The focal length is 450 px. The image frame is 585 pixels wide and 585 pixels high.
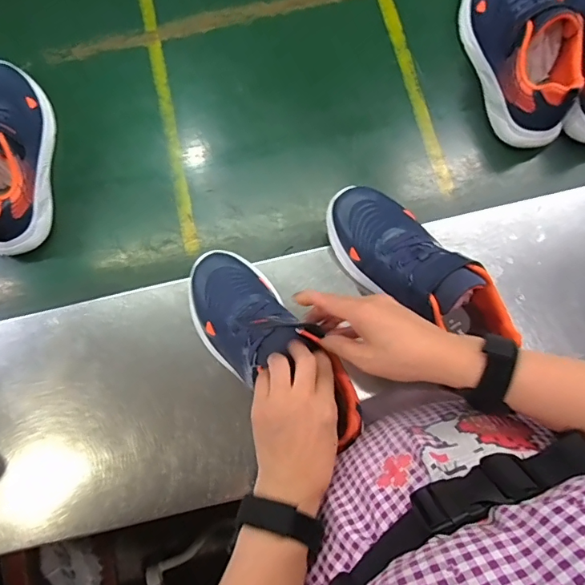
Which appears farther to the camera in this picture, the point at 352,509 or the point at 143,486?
the point at 143,486

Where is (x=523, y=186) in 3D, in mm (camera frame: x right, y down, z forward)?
(319, -147, 648)

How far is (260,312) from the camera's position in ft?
1.586

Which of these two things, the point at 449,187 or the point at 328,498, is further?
the point at 449,187

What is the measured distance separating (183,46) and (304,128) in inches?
8.80

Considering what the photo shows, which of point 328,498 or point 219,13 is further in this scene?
point 219,13

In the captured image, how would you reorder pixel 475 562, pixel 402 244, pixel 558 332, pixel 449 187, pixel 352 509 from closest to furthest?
1. pixel 475 562
2. pixel 352 509
3. pixel 402 244
4. pixel 558 332
5. pixel 449 187

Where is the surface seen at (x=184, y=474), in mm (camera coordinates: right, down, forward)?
(-126, 213, 525)

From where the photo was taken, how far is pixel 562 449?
32.6 cm

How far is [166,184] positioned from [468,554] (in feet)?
1.803

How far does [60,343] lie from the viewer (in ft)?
1.762

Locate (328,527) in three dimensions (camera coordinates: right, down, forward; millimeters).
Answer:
(27, 183, 356)

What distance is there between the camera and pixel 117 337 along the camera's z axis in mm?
542

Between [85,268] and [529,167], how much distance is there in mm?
619

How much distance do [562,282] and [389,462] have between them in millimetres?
363

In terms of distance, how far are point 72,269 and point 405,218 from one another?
0.427 m

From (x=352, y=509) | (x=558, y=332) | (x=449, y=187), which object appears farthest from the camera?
(x=449, y=187)

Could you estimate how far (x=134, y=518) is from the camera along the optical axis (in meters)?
0.517

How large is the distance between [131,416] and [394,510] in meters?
0.335

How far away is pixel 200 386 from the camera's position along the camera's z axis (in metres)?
0.537

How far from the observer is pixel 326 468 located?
369 mm

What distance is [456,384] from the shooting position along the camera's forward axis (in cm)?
36.3

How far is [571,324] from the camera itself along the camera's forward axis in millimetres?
567
